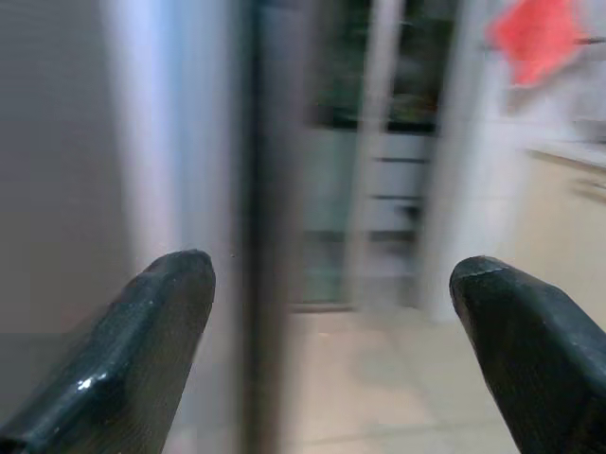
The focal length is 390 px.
how far away is the surface at x=122, y=325 from the camera in this shot
A) 1.9 cm
B) 3.4 cm
C) 6.3 cm
-> C
Does the gap between the lens and the surface at x=513, y=397 exceed 5.6 cm?
A) Yes
B) No
-> A
Camera-to-surface at x=500, y=293 range?
A) 8.0 cm
B) 1.8 cm
C) 3.8 cm
D) 16.6 cm
-> A
does the surface at x=141, y=289 sit further than 11 cm away from the lens
A) No
B) Yes
-> A
Give the depth of the surface at x=114, y=322 relative to the camera.
A) 3.5 cm
B) 6.3 cm
C) 1.9 cm
-> B
